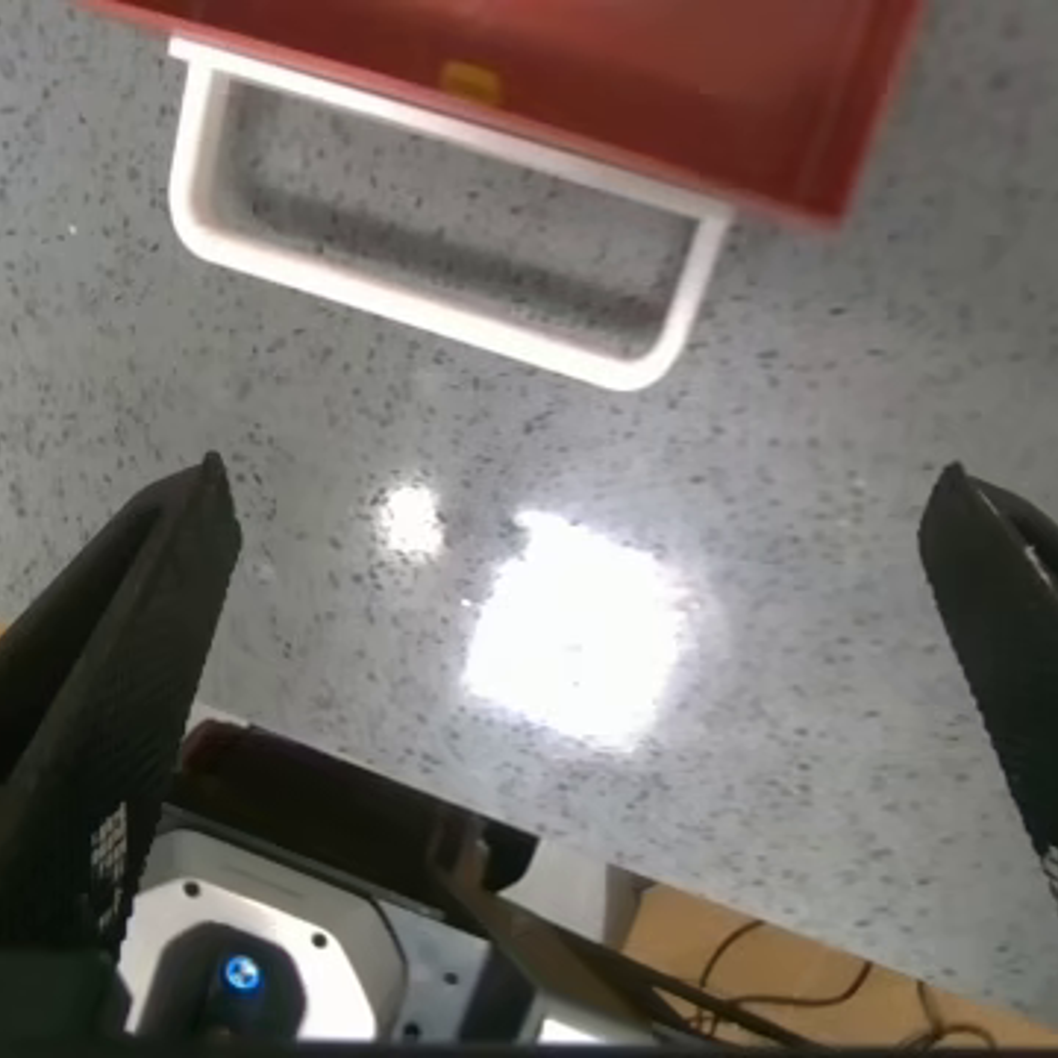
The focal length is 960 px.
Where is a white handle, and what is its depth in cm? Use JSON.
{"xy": [227, 248], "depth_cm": 26.6}
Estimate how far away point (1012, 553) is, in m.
0.10
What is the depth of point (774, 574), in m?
0.31
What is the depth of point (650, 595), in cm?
31.7
